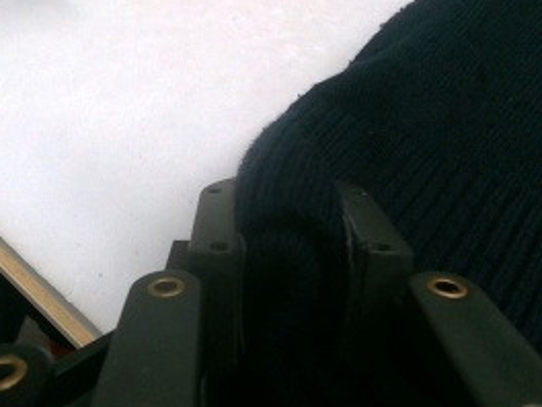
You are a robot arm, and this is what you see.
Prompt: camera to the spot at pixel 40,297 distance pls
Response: about 114 millimetres

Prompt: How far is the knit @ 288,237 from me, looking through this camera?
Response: about 94 millimetres

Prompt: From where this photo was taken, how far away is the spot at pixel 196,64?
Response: about 162 millimetres

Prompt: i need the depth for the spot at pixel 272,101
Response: about 158 millimetres

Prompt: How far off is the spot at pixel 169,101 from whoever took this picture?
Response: about 151 millimetres

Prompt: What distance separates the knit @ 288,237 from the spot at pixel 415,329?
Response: about 34 millimetres

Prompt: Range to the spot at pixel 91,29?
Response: about 164 millimetres

